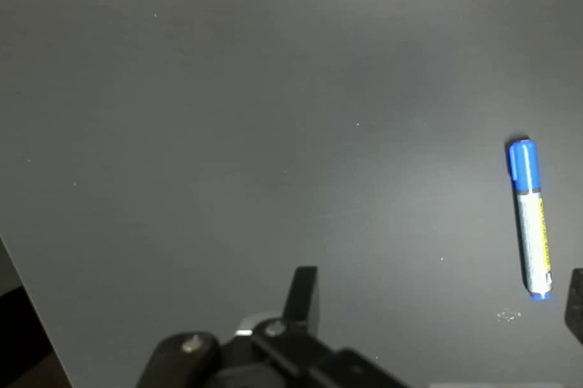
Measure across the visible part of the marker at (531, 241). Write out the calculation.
Physical size ≈ 13.2 cm
Endpoints: (519, 138), (539, 299)
Size in pixels = √((539 − 519)² + (299 − 138)²) = 162 px
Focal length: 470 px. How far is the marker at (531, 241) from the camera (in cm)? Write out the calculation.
Distance from the camera = focal length × physical size / size in pixels = 470 × 13.2 / 162 = 38.3 cm
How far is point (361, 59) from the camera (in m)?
0.351
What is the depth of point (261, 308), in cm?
41.9
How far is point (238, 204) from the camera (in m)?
0.392
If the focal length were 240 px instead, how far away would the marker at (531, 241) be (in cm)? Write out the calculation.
Distance from the camera = focal length × physical size / size in pixels = 240 × 13.2 / 162 = 19.6 cm
